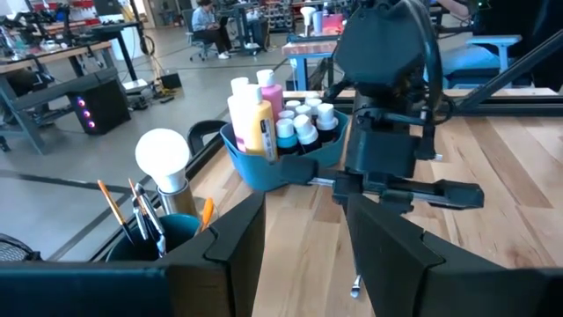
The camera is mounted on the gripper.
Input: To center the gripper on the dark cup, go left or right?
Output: left
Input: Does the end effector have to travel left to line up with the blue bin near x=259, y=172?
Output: Yep.
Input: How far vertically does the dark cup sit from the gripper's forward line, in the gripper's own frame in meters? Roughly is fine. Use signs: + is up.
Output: -0.09
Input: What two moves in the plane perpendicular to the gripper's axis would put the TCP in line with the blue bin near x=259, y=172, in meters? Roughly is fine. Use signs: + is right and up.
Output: (-0.05, -0.11)
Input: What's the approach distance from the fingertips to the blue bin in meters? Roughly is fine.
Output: 0.30
